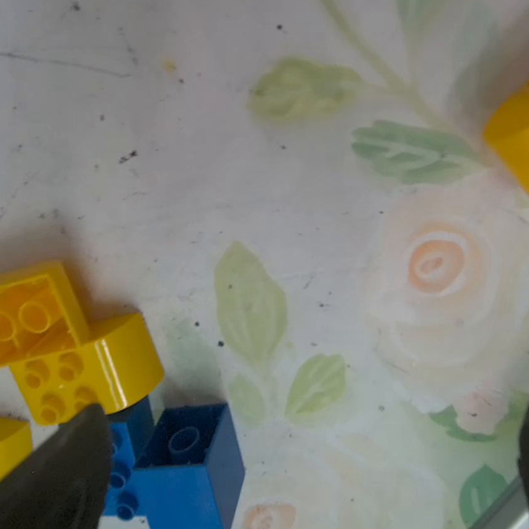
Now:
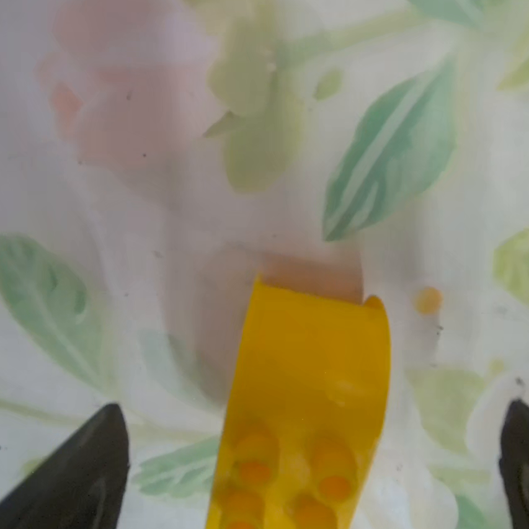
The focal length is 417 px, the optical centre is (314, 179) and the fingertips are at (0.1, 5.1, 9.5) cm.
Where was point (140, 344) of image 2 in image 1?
[468, 13]
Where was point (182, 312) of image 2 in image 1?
[519, 8]
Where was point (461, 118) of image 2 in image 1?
out of view
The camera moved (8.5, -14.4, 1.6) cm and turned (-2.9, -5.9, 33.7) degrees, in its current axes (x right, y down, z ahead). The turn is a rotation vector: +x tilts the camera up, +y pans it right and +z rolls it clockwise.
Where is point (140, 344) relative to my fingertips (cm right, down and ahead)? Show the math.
Same point in image 1: (468, 13)
Lens distortion: small
Without the rotation = (468, 13) rotated by (2.9, 5.9, -33.7) degrees = (387, -91)
Parallax in y = -91 − 344 = -435 px
Pixels from centre = -91 − 179 = -270 px
Depth = (focal length × move down − pixels from centre × move ahead) ÷ parallax = (417 × (-14.4) − (-270) × 1.6) ÷ (-435) = (-6004.8 − (-432)) ÷ (-435) = -5572.8 ÷ (-435) = 12.8 cm
Right of the camera ≈ -5.4 cm
Down from the camera ≈ 4.7 cm
From the fingertips = (right, down, depth) − fingertips = (-5.4, 4.7, 12.8) − (0.1, 5.1, 9.5) = (-5.5, -0.4, 3.3) cm
Between the fingers? no
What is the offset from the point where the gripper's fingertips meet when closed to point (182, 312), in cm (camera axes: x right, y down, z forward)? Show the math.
Same point in image 1: (519, 8)
Lens distortion: small
Without the rotation = (519, 8) rotated by (2.9, 5.9, -33.7) degrees = (431, -129)
Parallax in y = -129 − 312 = -441 px
Pixels from centre = -129 − 179 = -308 px
Depth = (focal length × move down − pixels from centre × move ahead) ÷ parallax = (417 × (-14.4) − (-308) × 1.6) ÷ (-441) = (-6004.8 − (-492.8)) ÷ (-441) = -5512 ÷ (-441) = 12.5 cm
Right of the camera ≈ -4.0 cm
Down from the camera ≈ 3.7 cm
From the fingertips = (right, down, depth) − fingertips = (-4.0, 3.7, 12.5) − (0.1, 5.1, 9.5) = (-4.1, -1.4, 3.0) cm
Between the fingers? no
